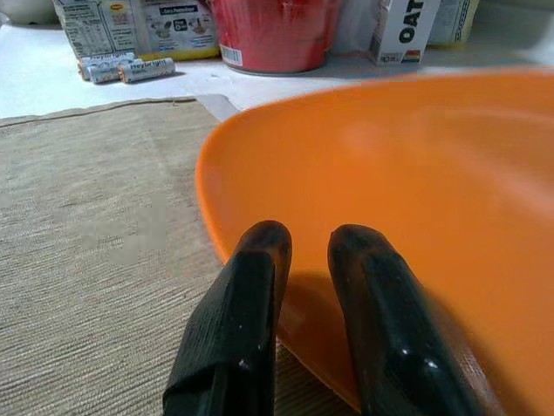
1. depth from camera for the surface at x=126, y=248
Tell me briefly.
In this image, the depth of the surface at x=126, y=248 is roughly 13.3 cm.
2. depth from camera for the surface at x=467, y=19
Tell me briefly.
In this image, the depth of the surface at x=467, y=19 is roughly 37.5 cm.
3. depth from camera for the surface at x=153, y=127
Tell me briefly.
In this image, the depth of the surface at x=153, y=127 is roughly 21.9 cm.
4. depth from camera for the surface at x=160, y=376
Tell me briefly.
In this image, the depth of the surface at x=160, y=376 is roughly 9.4 cm.
5. depth from camera for the surface at x=294, y=86
Tell me briefly.
In this image, the depth of the surface at x=294, y=86 is roughly 29.7 cm.
6. depth from camera for the surface at x=513, y=378
Tell me briefly.
In this image, the depth of the surface at x=513, y=378 is roughly 9.2 cm.
7. Give an estimate of the distance between the surface at x=513, y=378 and the surface at x=160, y=376. Tell me briefly.
A string stretched from the surface at x=513, y=378 to the surface at x=160, y=376 would measure 9.3 cm.
